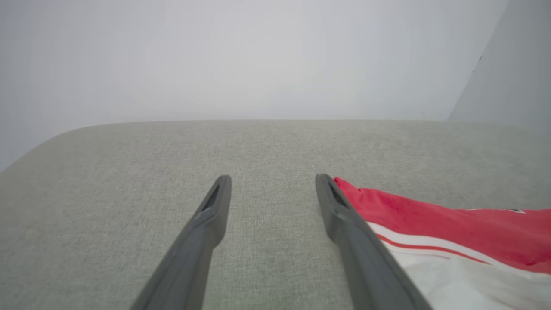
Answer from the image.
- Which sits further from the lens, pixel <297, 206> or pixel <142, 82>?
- Pixel <142, 82>.
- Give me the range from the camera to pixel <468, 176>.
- About 276 mm.
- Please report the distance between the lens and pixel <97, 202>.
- About 228 mm.
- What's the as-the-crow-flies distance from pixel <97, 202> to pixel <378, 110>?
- About 679 mm.
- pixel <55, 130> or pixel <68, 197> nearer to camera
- Pixel <68, 197>.
